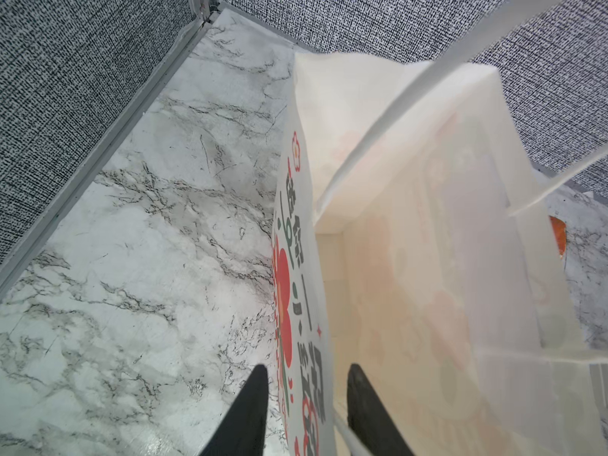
Q: Am I right that the surface at (5, 352) is closer to the camera than the surface at (571, 161), or not? True or false?
A: true
Q: Estimate the distance from the camera to the surface at (51, 67). Report lengths in cm. Leave out the unit.
A: 32.1
Q: whether the surface at (122, 428) is farther from the viewer than the surface at (563, 106)
True or false?
A: false
Q: Camera distance of the surface at (66, 16), in cm? Leave out the unit.
A: 31.6
Q: Distance, the surface at (563, 106) to the surface at (66, 16), in cm? Leave out the unit.
A: 72.6
Q: What's the depth to the surface at (422, 30), in cm? Leave out the unit.
A: 41.6
